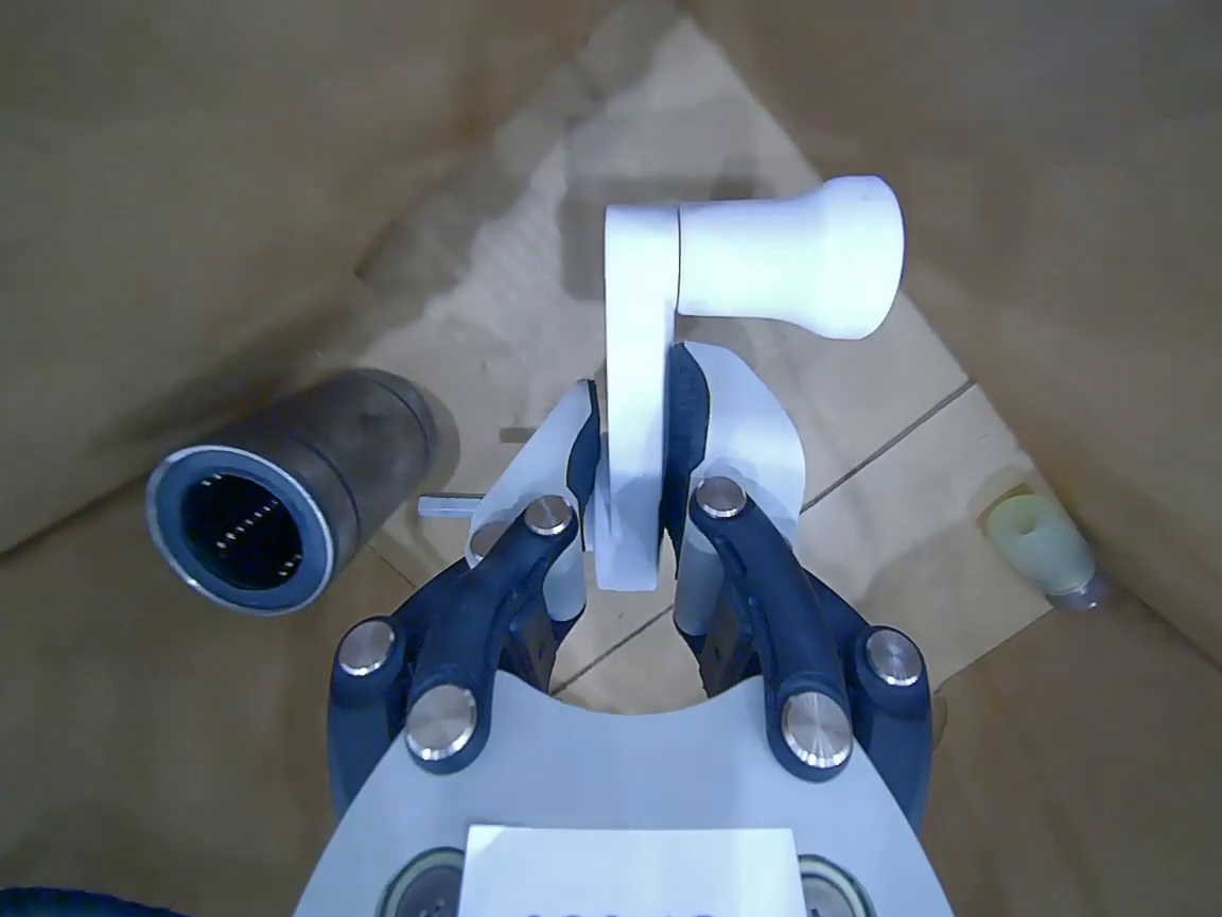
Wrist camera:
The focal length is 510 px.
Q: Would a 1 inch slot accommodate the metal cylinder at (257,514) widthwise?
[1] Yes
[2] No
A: 2
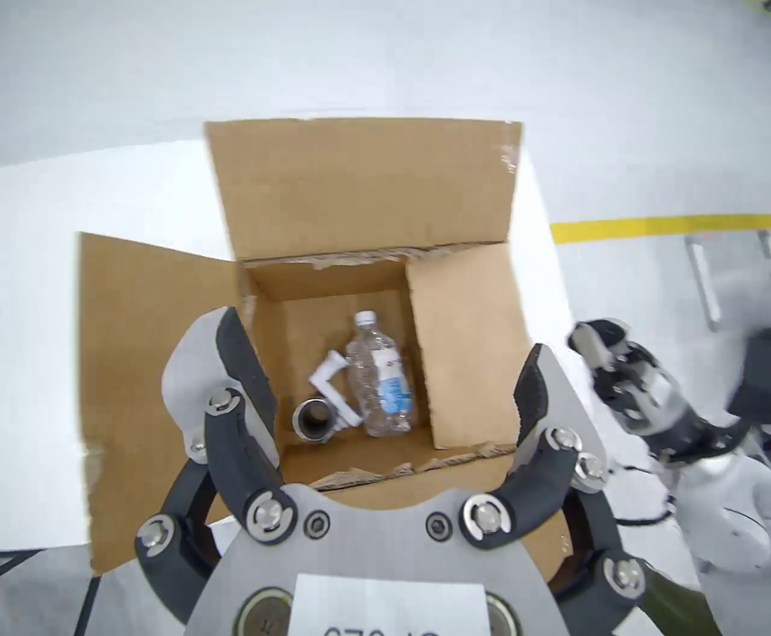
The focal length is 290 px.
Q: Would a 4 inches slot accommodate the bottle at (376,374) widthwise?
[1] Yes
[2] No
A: 1
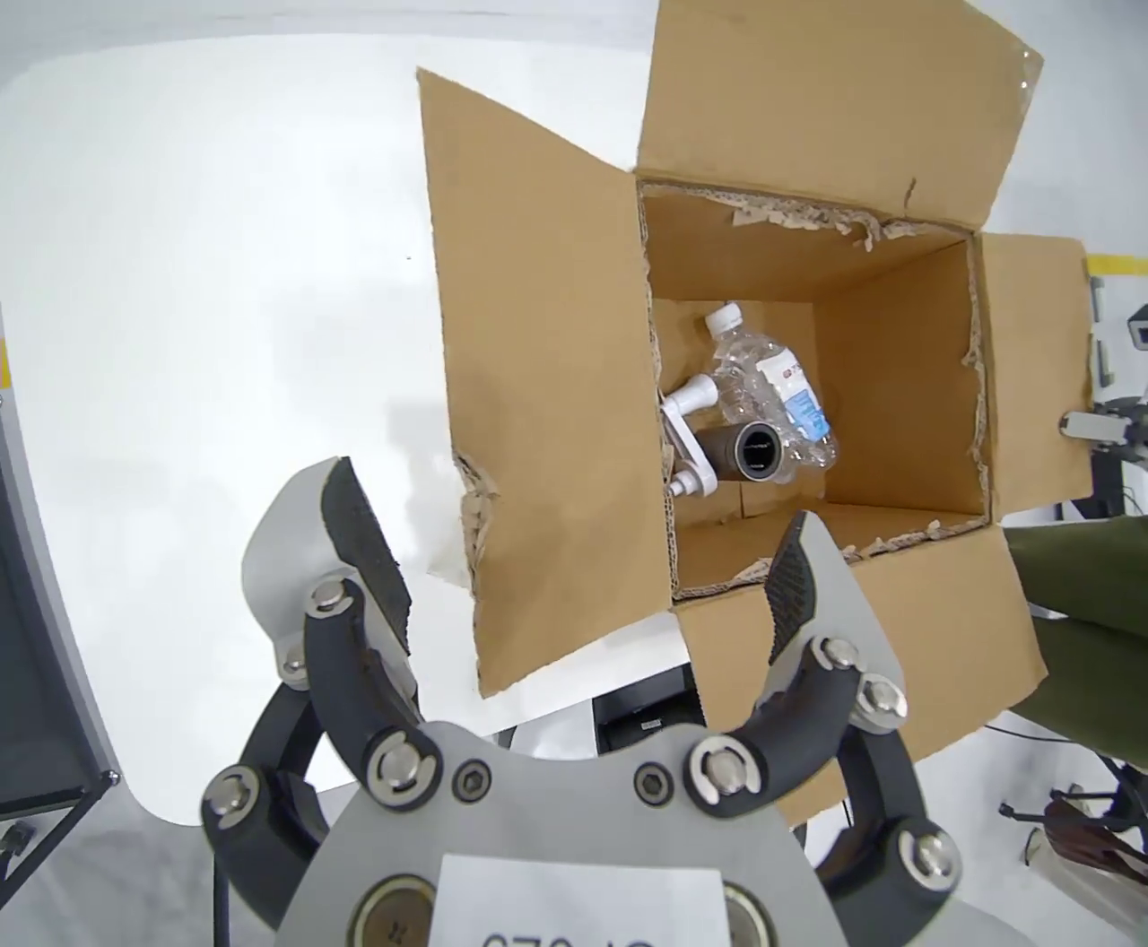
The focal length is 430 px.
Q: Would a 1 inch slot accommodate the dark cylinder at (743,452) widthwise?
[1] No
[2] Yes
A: 1
